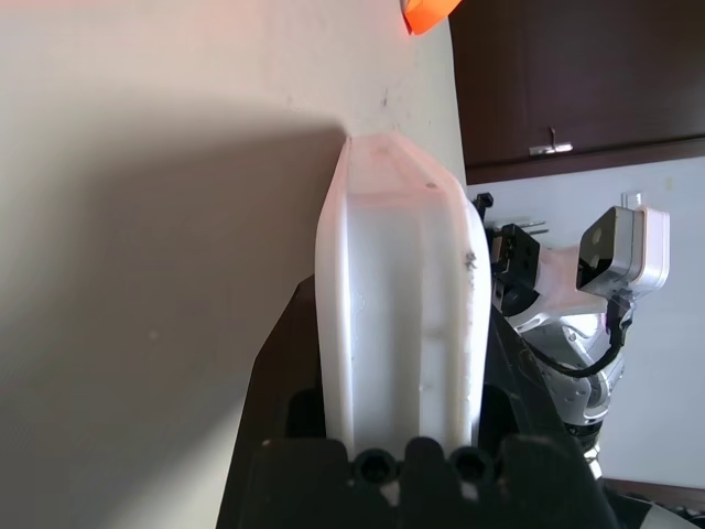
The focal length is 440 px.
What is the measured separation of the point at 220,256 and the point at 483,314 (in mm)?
100

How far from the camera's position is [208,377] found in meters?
0.138

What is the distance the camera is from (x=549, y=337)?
0.324 metres

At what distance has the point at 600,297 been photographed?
25.1 centimetres

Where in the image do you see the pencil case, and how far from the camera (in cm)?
(397, 220), 6.8 cm

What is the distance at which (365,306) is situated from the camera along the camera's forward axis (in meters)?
0.069

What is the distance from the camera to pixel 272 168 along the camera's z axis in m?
0.176

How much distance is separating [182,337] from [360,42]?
22.9cm

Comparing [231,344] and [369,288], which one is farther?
[231,344]

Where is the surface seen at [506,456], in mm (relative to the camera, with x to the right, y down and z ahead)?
(22, 27, 61)

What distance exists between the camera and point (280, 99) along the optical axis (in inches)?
7.17

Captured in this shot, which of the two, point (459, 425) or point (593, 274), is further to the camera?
point (593, 274)

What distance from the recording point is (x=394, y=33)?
1.168 ft

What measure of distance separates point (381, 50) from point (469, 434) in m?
0.314

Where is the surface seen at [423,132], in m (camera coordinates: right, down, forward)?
(0.073, -0.139, 0.452)

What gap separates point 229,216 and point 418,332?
3.94 inches

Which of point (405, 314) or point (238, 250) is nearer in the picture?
point (405, 314)

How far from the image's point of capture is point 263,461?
0.062 meters
